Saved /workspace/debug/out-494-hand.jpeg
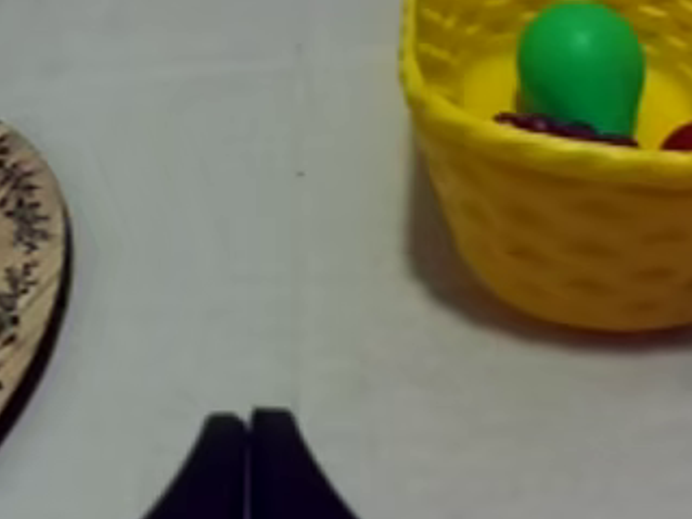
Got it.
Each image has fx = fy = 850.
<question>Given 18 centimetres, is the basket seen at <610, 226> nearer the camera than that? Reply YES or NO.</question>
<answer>NO.</answer>
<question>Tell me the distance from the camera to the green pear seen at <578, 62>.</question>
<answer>36.7 centimetres.</answer>
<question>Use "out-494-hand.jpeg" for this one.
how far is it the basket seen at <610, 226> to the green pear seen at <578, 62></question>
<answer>12.8 centimetres.</answer>
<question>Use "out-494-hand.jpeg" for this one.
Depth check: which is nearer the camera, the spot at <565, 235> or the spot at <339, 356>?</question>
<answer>The spot at <565, 235>.</answer>
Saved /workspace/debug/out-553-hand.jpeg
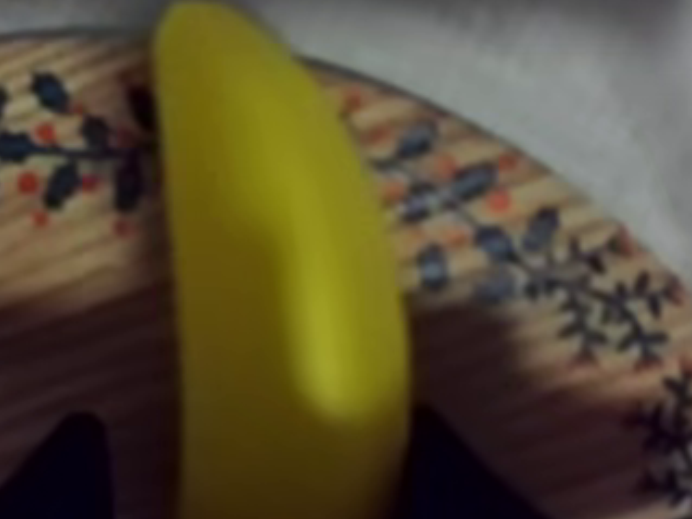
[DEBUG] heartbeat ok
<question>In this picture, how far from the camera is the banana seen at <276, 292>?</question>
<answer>10.0 centimetres.</answer>
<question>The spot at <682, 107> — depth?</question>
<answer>14.3 centimetres.</answer>
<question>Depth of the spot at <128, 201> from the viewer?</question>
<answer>12.7 centimetres.</answer>
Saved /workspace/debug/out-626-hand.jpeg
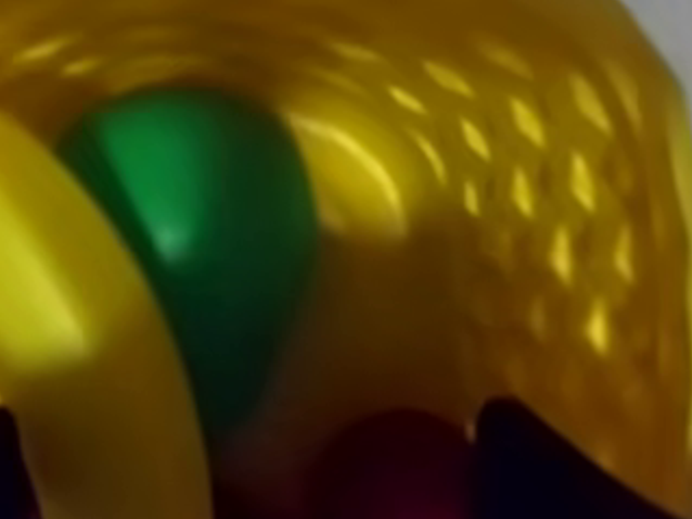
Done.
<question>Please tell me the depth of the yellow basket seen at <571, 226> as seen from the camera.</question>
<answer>16.4 centimetres.</answer>
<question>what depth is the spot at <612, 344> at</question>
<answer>16.0 centimetres.</answer>
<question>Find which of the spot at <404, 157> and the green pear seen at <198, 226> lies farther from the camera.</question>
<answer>The spot at <404, 157>.</answer>
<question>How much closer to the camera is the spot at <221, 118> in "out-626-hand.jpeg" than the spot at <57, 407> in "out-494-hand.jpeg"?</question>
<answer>14.0 centimetres.</answer>
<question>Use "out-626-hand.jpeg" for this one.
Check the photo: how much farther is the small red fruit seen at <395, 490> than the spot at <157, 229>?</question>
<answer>2.7 centimetres.</answer>
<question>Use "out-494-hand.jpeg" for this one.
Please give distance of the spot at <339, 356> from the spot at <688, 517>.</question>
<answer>14.6 centimetres.</answer>
